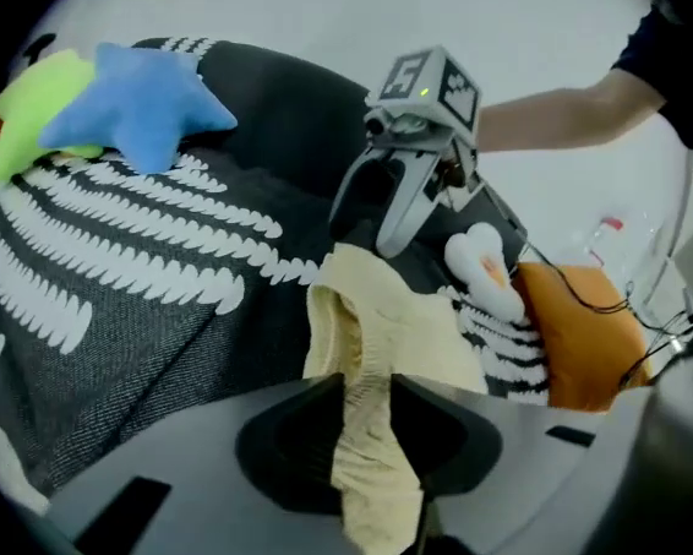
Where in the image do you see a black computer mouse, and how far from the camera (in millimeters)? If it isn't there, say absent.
absent
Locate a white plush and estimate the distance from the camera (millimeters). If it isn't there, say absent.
(x=484, y=270), 410 millimeters
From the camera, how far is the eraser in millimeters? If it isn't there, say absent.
absent
